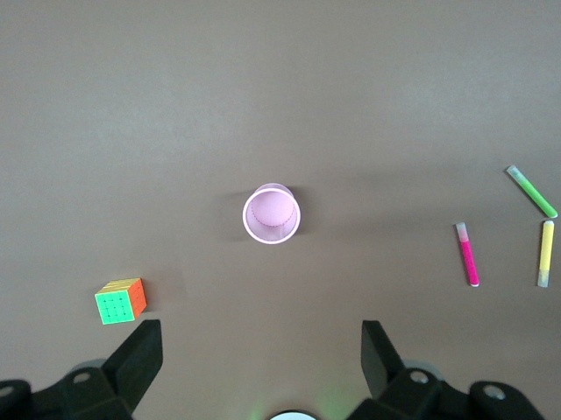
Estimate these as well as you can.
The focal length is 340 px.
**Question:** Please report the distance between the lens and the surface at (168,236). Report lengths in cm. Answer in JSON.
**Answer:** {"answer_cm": 64.0}

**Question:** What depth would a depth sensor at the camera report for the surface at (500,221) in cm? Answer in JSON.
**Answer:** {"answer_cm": 63.9}

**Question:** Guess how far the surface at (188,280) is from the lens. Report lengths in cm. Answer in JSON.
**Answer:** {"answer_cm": 65.8}

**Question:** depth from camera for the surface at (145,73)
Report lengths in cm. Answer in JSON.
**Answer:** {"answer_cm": 58.0}

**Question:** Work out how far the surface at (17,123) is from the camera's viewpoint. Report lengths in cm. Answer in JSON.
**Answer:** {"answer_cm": 59.5}

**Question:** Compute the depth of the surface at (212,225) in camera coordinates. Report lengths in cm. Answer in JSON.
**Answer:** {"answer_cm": 63.6}

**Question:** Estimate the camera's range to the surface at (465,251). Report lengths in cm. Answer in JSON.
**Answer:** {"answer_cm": 64.3}

